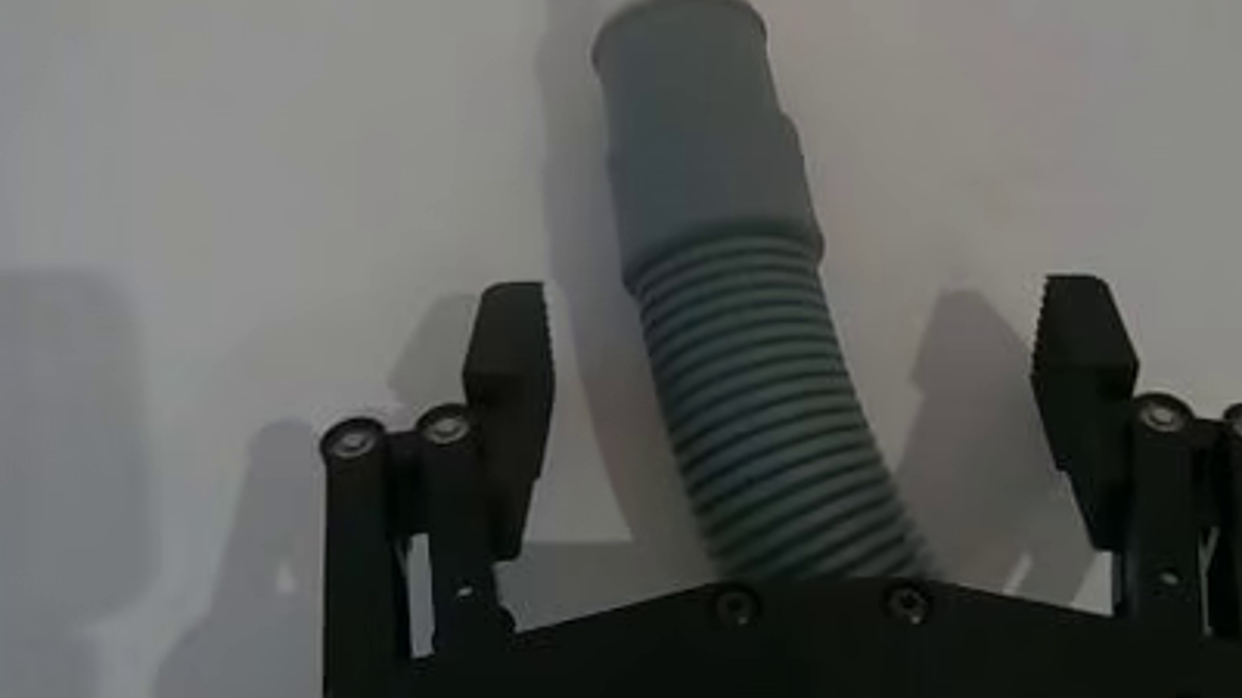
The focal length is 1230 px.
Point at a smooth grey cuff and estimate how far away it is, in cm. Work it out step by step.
Position in the image: (693, 107)
Opposite edges: (608, 142), (783, 114)
Size in pixels = √((783 - 608)² + (142 - 114)²) = 177 px
True size ≈ 2.2 cm
Distance from the camera = focal length · true size / size in pixels = 1230 · 2.2 / 177 = 15.3 cm
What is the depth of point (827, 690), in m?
0.099
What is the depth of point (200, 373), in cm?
13.9
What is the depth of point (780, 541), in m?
0.133
